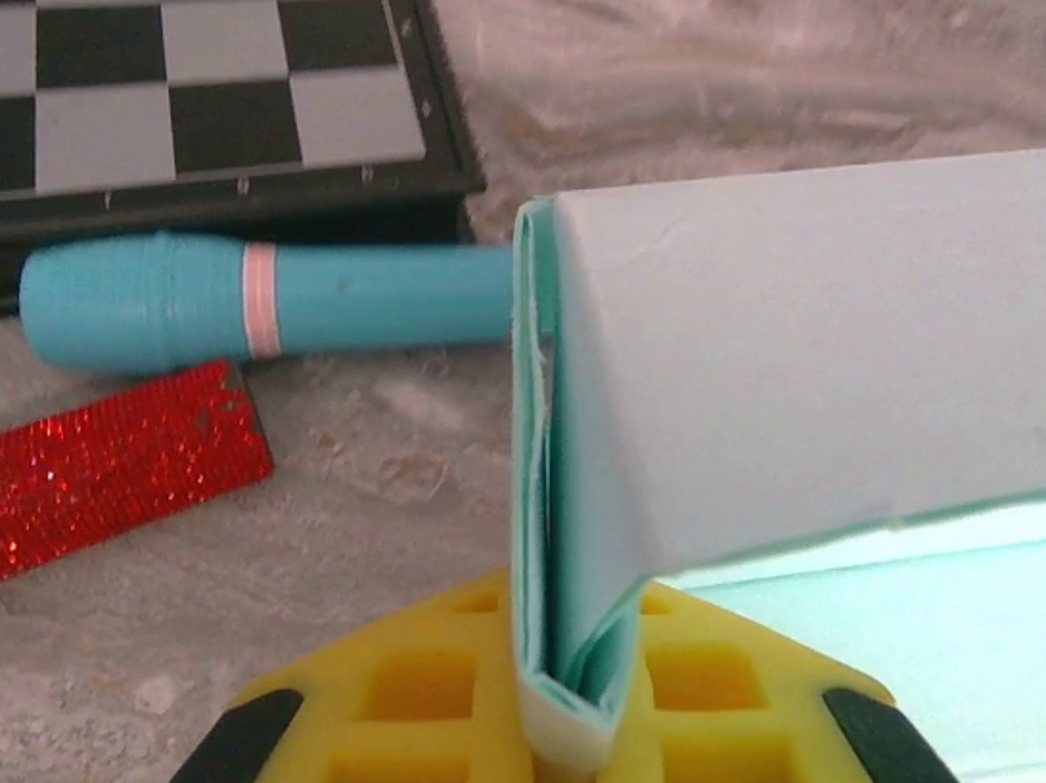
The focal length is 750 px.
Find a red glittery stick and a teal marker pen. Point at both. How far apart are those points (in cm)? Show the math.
Red glittery stick: at (89, 477), depth ≈ 19.8 cm
Teal marker pen: at (251, 295), depth ≈ 22.7 cm
Difference across the image ≈ 5.9 cm
Depth difference = 22.7 - 19.8 = 2.9 cm
Total distance = sqrt(difference across the image^2 + depth difference^2) = sqrt(5.9^2 + 2.9^2) = 6.6 cm
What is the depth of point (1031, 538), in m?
0.131
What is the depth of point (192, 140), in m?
0.245
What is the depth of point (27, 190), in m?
0.226
